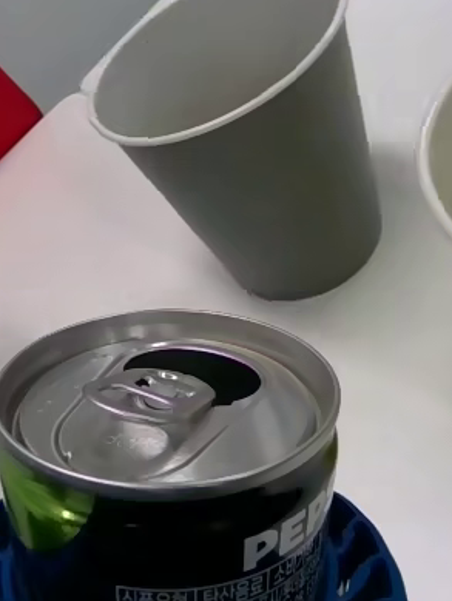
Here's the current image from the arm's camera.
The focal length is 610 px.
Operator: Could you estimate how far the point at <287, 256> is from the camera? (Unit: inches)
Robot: Roughly 20.2 in.
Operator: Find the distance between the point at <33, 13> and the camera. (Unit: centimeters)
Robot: The point at <33, 13> sits about 172.0 cm away.
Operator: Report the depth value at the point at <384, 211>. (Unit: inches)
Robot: The camera is 23.2 in from the point at <384, 211>.
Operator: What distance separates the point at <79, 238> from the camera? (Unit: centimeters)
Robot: That's 75.6 cm.
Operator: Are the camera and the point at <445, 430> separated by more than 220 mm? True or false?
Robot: true
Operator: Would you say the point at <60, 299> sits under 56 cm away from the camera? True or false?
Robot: false
